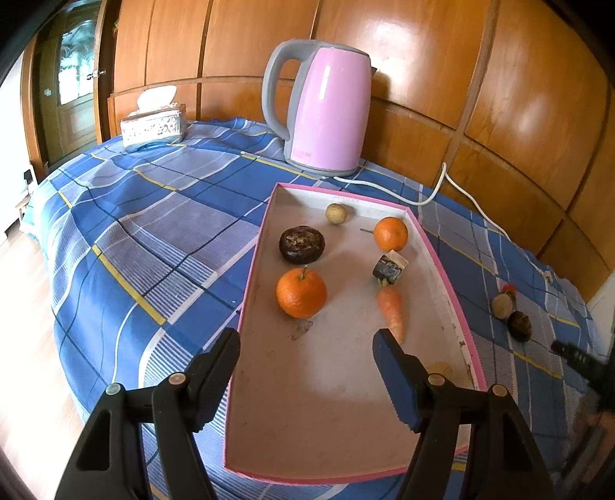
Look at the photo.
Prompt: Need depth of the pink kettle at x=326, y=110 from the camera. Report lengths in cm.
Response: The camera is 31.7 cm from the pink kettle at x=326, y=110.

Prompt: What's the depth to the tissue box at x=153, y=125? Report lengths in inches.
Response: It's roughly 16.3 in from the lens.

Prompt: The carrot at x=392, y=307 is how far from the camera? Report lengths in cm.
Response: Roughly 19.2 cm from the viewpoint.

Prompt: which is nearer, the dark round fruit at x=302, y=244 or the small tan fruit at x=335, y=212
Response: the dark round fruit

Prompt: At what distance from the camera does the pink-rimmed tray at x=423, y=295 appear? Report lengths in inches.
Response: Close to 9.0 in.

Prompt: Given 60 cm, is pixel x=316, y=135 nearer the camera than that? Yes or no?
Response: Yes.

